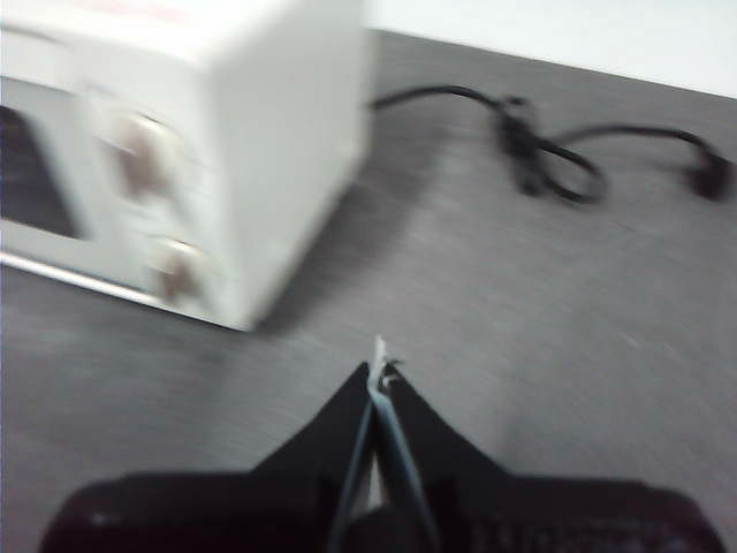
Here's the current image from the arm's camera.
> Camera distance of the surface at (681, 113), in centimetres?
Approximately 57.9 centimetres.
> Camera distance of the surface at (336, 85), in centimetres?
Approximately 33.2 centimetres.
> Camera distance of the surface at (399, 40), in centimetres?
Approximately 67.0 centimetres.
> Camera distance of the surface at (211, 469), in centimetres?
Approximately 28.6 centimetres.
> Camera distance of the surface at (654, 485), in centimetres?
Approximately 29.3 centimetres.
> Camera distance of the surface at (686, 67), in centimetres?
Approximately 60.0 centimetres.
